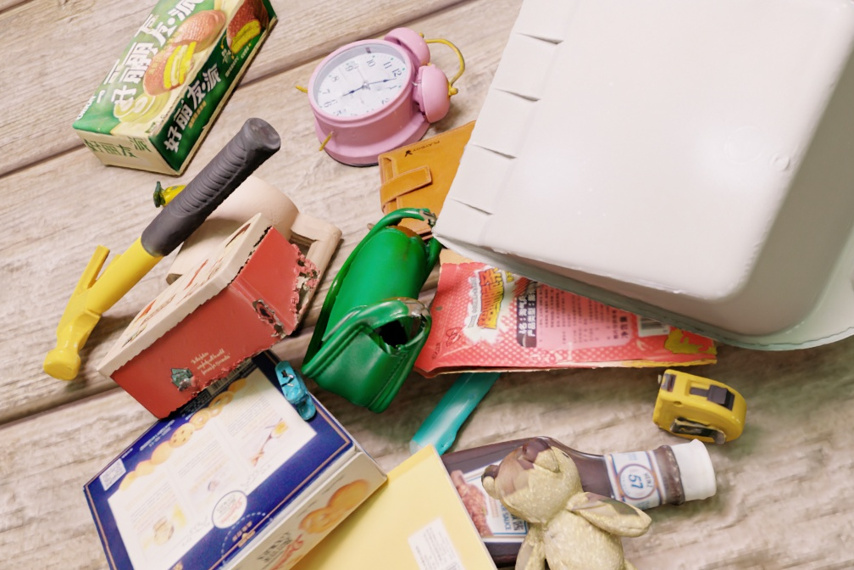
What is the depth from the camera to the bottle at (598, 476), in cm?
51.2
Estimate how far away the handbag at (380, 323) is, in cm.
56.5
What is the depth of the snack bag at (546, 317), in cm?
56.4
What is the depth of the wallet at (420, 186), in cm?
67.0
